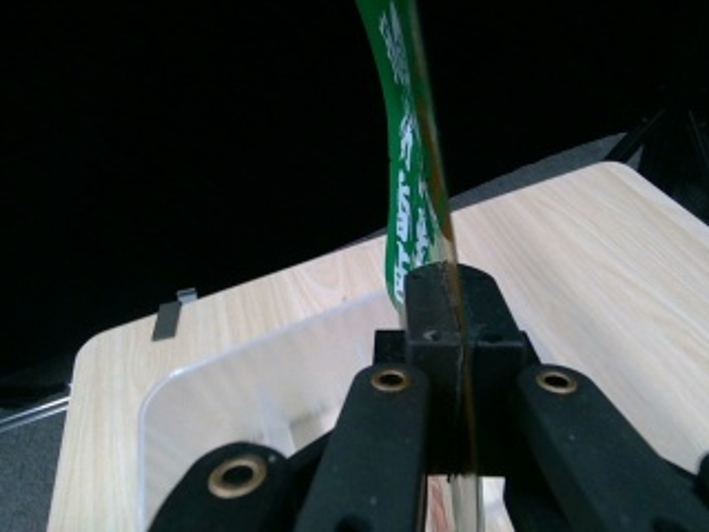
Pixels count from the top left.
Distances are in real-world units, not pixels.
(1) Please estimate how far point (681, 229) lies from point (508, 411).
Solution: 47.0 cm
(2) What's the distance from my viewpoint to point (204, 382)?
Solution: 32.7 cm
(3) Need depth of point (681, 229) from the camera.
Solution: 43.7 cm
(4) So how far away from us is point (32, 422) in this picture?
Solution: 122.0 cm
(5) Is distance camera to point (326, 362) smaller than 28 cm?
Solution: no
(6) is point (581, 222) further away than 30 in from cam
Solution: no
